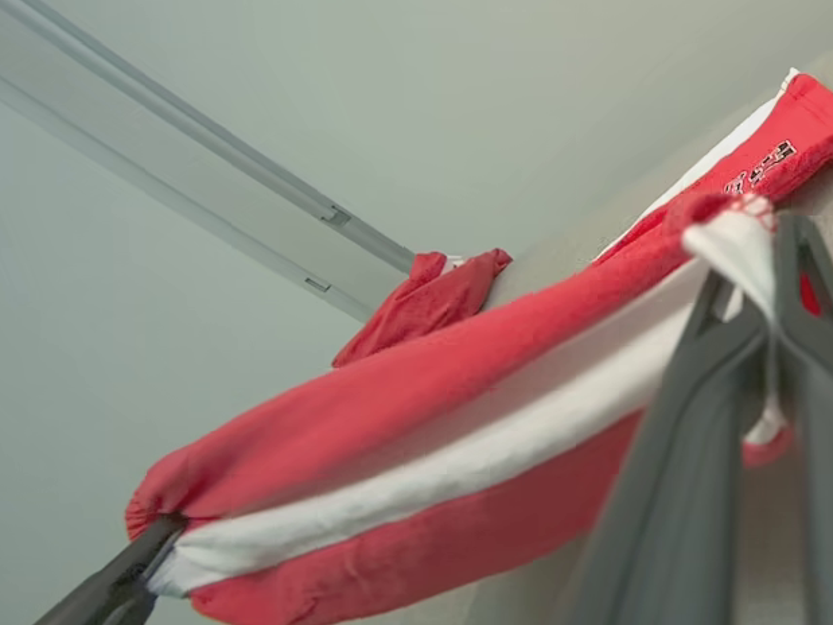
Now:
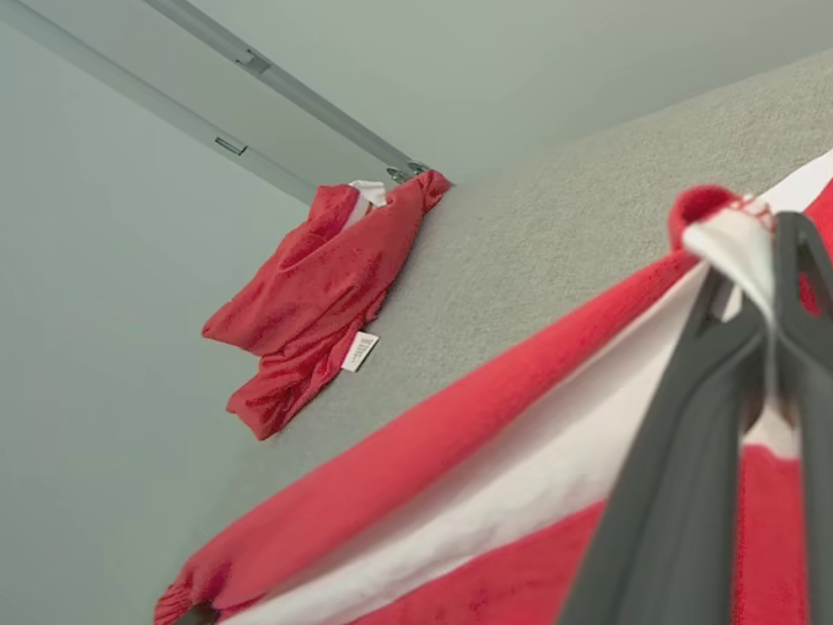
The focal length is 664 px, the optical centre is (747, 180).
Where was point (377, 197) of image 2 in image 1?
[459, 261]
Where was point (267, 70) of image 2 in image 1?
[346, 223]
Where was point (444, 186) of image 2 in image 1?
[507, 259]
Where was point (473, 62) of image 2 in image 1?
[516, 182]
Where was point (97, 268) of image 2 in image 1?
[211, 394]
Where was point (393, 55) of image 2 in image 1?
[451, 188]
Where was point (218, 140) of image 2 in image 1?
[307, 282]
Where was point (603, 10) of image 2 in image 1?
[617, 115]
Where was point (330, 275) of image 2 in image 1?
[432, 303]
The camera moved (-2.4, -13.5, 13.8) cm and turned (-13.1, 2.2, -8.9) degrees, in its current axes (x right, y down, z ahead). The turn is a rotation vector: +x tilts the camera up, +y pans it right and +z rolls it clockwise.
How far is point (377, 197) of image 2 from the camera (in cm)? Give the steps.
Match in image 1: (459, 261)
Lens distortion: small
With the camera's turn undone = (459, 261) rotated by (13.1, -2.2, 8.9) degrees = (429, 60)
Shift in y = 60 - 197 = -137 px
Pixels from centre = 60 - 180 = -120 px
Depth = (focal length × move down - pixels from centre × move ahead) / shift = (664 × (-13.5) - (-120) × 13.8) / (-137) = (-8964 - (-1656)) / (-137) = -7308 / (-137) = 53.3 cm
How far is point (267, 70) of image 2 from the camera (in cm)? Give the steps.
Match in image 1: (346, 223)
Lens distortion: too large to triangulate
Depth ≈ 95.9 cm
